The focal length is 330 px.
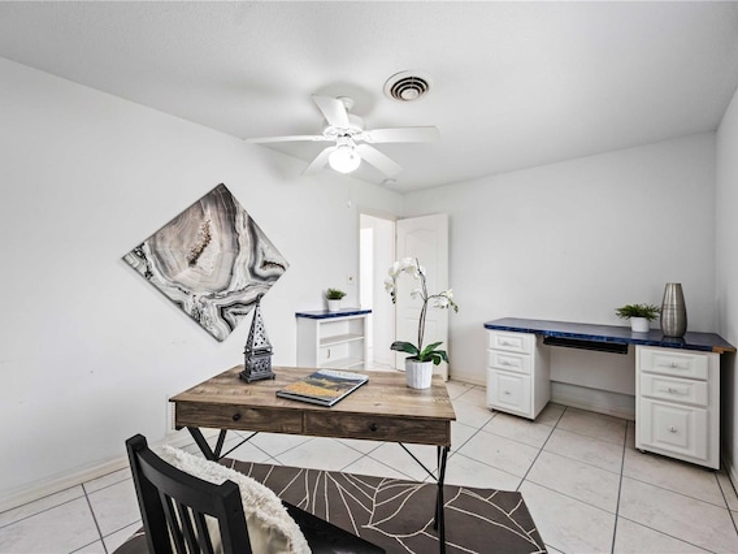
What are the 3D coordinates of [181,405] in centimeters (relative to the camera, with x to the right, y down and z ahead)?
(-91, 62, 161)

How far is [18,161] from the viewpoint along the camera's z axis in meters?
1.91

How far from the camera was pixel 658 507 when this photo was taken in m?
1.90

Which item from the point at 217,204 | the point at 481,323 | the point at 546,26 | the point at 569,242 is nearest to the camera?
the point at 546,26

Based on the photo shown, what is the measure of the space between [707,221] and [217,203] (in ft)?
13.4

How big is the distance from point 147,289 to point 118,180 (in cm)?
77

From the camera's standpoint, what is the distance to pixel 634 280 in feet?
10.1

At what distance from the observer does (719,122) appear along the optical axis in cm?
257

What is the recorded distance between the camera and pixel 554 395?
3.53 m

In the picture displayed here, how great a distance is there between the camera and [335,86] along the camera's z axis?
2098 mm

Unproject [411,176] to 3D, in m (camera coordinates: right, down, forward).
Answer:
(0.51, -1.21, 3.99)

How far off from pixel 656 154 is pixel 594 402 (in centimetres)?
237

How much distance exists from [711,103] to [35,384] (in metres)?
4.71

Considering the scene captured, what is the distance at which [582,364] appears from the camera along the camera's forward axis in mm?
3324

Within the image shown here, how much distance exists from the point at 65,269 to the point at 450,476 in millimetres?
2777

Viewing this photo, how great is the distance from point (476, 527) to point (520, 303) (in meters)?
2.51

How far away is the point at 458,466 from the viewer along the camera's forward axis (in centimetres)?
233

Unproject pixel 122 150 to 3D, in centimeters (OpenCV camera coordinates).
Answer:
(-170, -87, 229)

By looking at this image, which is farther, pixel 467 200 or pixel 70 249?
pixel 467 200

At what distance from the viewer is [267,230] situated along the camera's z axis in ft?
10.4

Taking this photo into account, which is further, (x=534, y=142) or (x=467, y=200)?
(x=467, y=200)

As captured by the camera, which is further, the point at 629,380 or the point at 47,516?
the point at 629,380

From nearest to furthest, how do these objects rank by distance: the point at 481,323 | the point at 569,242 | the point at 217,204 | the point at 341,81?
the point at 341,81 → the point at 217,204 → the point at 569,242 → the point at 481,323
